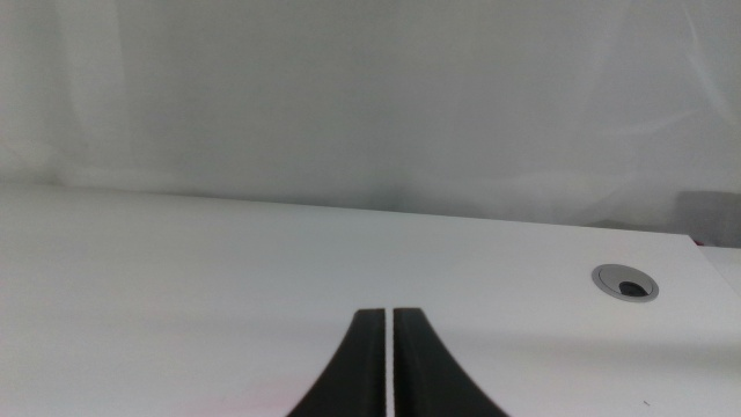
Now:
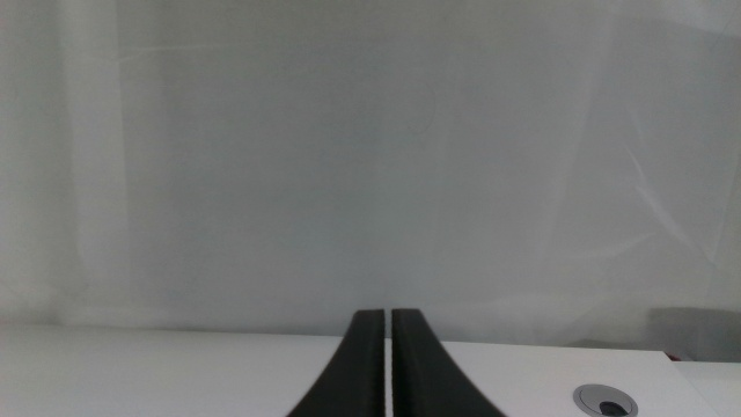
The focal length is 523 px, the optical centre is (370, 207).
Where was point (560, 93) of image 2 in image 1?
out of view
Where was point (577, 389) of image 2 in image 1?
[596, 269]
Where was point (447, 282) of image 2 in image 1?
[467, 155]
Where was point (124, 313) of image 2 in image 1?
[127, 176]
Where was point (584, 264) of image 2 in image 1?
[616, 141]
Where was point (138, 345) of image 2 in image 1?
[143, 208]
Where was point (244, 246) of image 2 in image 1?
[251, 108]
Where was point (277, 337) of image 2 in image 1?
[286, 206]
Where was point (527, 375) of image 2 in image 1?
[544, 253]
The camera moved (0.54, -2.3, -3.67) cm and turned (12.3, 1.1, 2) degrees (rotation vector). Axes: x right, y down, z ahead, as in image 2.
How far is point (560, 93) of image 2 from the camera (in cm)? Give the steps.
Match in image 1: out of view, so can't triangulate
Depth by eye ≈ 53.6 cm
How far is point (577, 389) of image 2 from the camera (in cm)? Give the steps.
Match in image 1: (596, 269)
Lens distortion: small
Without the rotation = (596, 269) rotated by (-12.3, -1.1, -2) degrees = (599, 378)
Parallax in x = 599 - 577 = 22 px
Pixels from centre = 599 - 370 = 229 px
Depth = (focal length × move right - pixels from centre × move ahead) / parallax = (523 × 0.54 - 229 × (-3.67)) / 22 = (282.42 - (-840.43)) / 22 = 1122.85 / 22 = 51.0 cm
